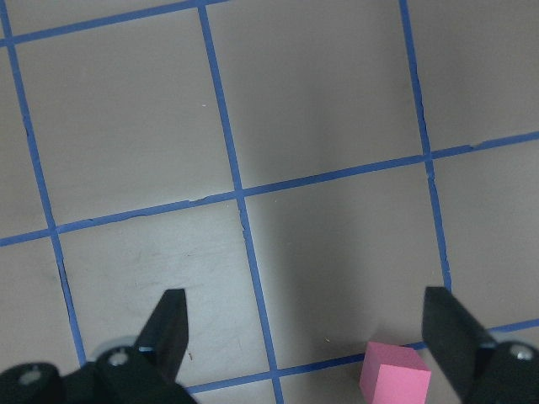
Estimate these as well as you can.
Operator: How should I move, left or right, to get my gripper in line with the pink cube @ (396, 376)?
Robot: Hmm, right.
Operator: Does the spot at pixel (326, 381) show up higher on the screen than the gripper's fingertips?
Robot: No.
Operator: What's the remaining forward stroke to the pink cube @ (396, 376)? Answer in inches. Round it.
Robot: Something like 10 inches.
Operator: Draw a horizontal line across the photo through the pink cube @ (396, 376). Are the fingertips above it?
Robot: Yes.
